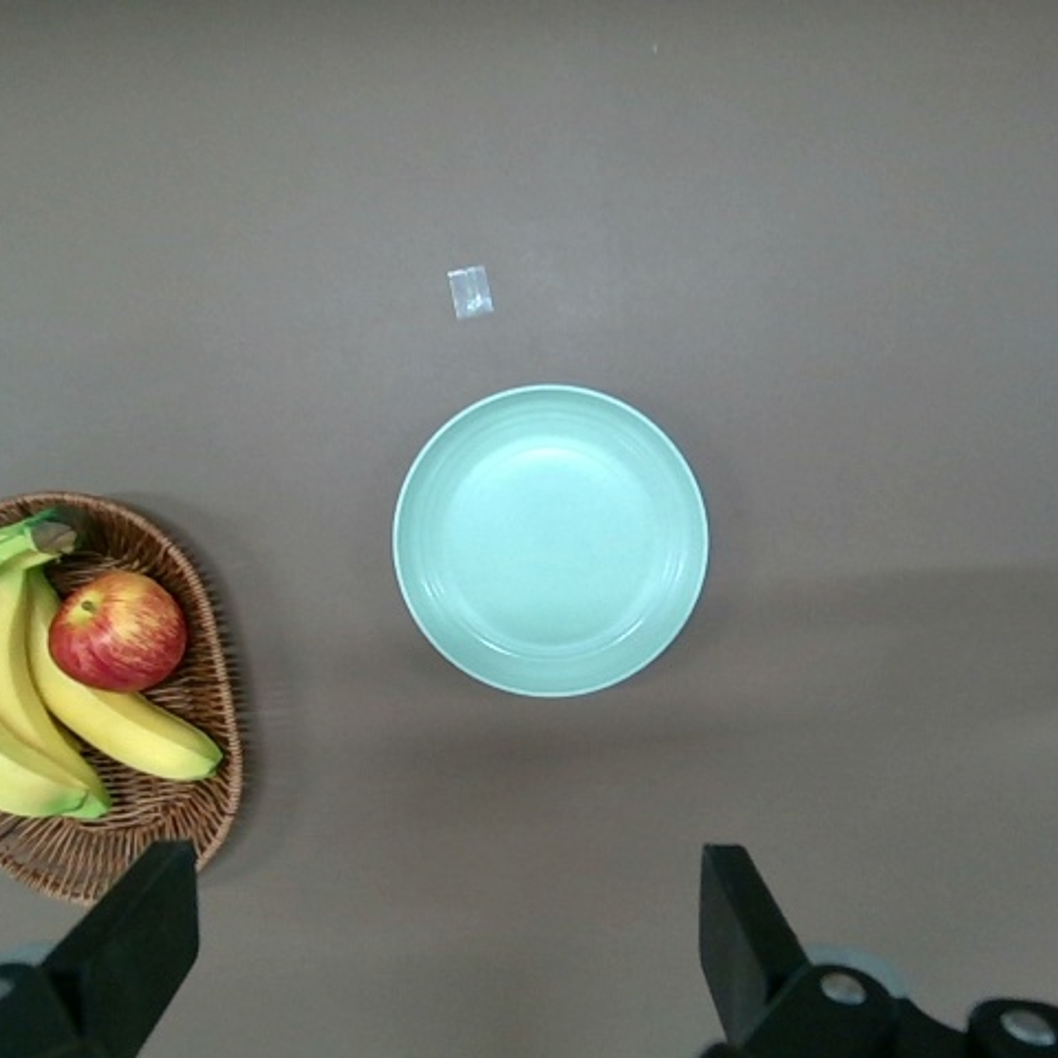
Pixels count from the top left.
The width of the plate at 549,512 is 19.7 cm.
The distance from the plate at 549,512 to the small pale scrap at 470,296 is 14.8 cm.
